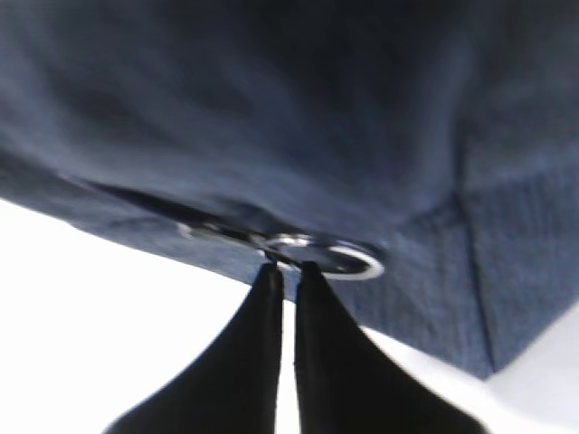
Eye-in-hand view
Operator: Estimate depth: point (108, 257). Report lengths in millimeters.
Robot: Measured from the camera, point (108, 257) is 236 millimeters away.
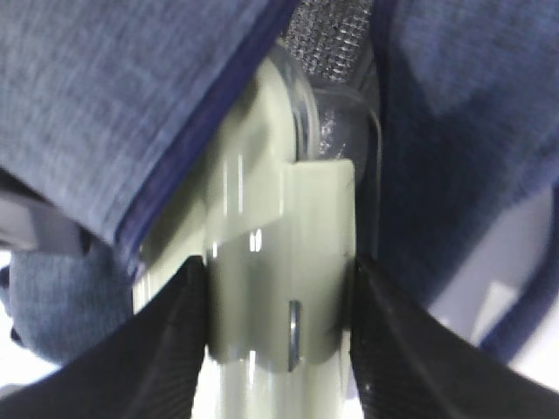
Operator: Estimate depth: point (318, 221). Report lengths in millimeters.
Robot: Measured from the camera, point (318, 221) is 94 millimeters away.
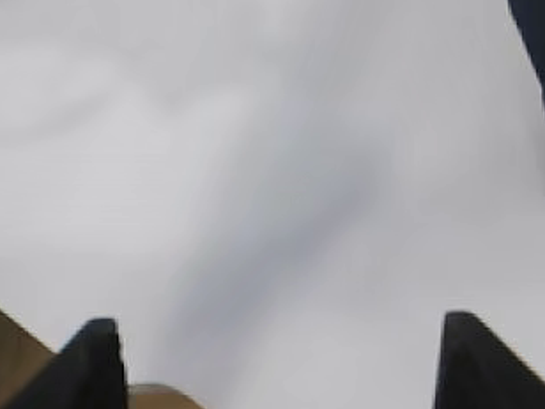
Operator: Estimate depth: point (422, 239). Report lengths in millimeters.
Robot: Measured from the camera, point (422, 239) is 453 millimeters away.
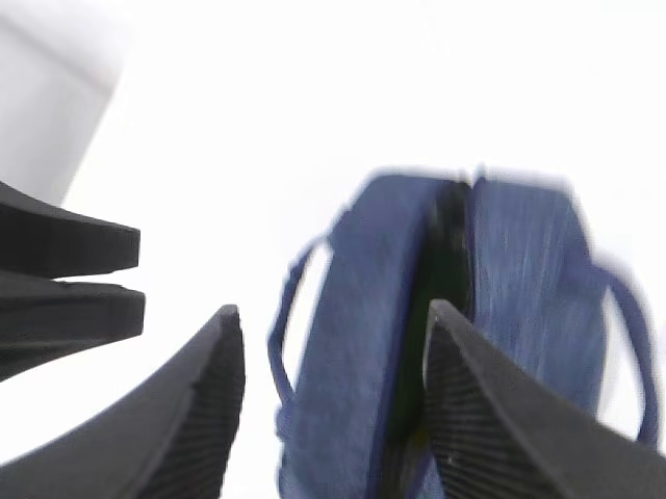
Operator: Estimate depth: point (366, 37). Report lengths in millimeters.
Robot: Measured from the camera, point (366, 37) is 345 millimeters away.
